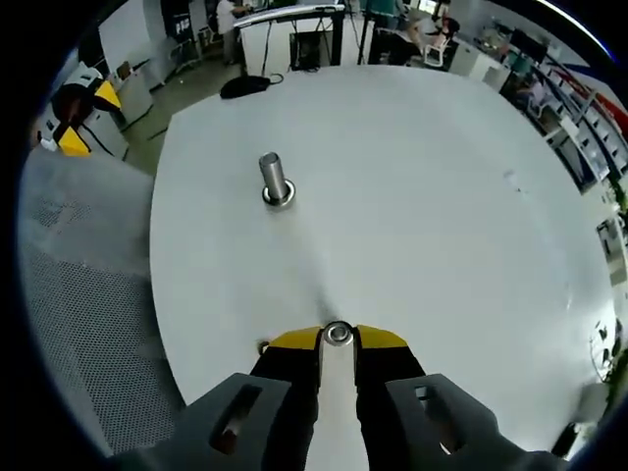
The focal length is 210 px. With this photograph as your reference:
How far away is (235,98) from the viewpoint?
32.8 centimetres

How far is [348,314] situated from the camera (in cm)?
17.8

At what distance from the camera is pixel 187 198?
0.736 ft

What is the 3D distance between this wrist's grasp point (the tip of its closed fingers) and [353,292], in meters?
0.059

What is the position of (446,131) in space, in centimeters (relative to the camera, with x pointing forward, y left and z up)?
(30.0, -21.4, 18.8)

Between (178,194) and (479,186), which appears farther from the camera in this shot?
(479,186)

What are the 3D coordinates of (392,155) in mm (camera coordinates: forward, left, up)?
(260, -86, 109)

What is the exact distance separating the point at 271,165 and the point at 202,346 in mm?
186

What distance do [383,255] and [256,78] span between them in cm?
42.5

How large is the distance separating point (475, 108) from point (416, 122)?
28.7 cm

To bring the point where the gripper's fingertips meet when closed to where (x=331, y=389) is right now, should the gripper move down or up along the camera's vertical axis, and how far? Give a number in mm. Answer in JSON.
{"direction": "down", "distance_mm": 82}

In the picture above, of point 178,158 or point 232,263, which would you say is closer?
point 232,263

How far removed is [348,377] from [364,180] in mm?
212

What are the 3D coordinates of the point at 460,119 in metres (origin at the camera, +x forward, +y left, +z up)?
(0.330, -0.283, 0.250)

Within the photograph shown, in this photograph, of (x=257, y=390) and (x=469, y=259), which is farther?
(x=469, y=259)

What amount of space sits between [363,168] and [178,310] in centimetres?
27.4

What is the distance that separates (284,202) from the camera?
0.205m

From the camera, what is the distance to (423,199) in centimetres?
23.2

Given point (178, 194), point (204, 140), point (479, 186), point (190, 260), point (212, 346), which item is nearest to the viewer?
point (212, 346)

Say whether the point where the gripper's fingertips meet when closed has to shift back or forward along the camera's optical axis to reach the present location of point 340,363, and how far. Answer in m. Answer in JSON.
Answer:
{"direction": "forward", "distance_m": 0.031}

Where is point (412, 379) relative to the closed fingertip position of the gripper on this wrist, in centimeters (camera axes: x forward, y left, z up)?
(-7.4, -1.7, 0.6)

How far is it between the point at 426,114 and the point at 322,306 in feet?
1.246

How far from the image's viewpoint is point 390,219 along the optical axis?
0.219 metres

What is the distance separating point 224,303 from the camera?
176 millimetres

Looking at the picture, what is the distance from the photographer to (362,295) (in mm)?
185

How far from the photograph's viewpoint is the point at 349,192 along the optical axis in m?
0.231

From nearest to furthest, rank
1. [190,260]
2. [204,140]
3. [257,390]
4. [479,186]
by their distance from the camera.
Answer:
[257,390] < [190,260] < [479,186] < [204,140]
